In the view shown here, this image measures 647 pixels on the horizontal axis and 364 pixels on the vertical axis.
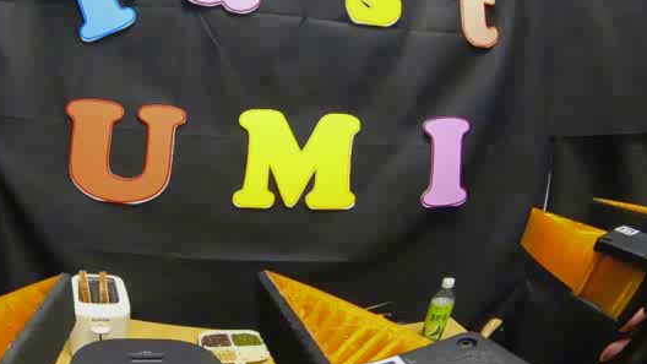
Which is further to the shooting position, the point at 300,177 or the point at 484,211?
the point at 484,211

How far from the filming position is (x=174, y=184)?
36.86 inches

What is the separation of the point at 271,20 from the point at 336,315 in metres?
1.003

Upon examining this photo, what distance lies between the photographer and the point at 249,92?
976 mm

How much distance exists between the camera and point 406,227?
1.128m

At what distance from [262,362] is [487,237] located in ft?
2.548

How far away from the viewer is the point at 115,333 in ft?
2.001

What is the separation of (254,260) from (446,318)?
1.759 ft

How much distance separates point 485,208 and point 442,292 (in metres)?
0.395

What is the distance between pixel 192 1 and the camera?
0.890 m

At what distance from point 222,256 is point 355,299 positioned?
16.99 inches

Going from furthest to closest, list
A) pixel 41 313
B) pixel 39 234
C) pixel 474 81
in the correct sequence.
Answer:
1. pixel 474 81
2. pixel 39 234
3. pixel 41 313

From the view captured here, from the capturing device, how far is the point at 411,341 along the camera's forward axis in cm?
10.9

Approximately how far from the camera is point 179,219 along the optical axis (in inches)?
37.36

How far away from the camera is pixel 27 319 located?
89 millimetres

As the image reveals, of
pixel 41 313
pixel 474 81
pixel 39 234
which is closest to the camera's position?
pixel 41 313

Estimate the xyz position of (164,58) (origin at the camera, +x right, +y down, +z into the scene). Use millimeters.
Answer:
(-397, -360, 894)

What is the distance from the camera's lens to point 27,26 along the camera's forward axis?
0.734 m

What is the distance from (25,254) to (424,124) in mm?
1186

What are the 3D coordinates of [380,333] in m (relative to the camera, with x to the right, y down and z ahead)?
(0.022, 0.053, 0.114)

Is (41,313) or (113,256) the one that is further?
(113,256)

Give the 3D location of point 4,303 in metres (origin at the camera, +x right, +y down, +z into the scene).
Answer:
(-0.096, 0.052, 0.092)

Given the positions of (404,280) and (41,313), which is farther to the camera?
(404,280)
